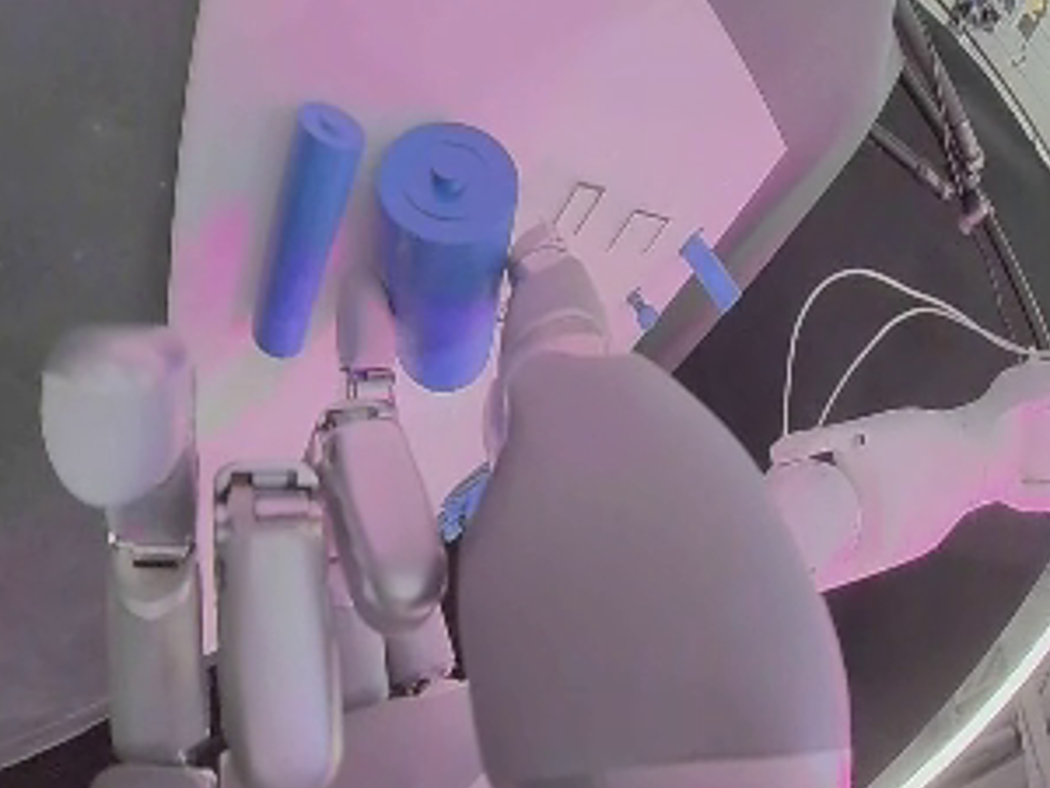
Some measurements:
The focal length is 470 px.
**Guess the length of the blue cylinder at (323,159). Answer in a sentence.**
The physical length of the blue cylinder at (323,159) comes to roughly 4.8 cm.

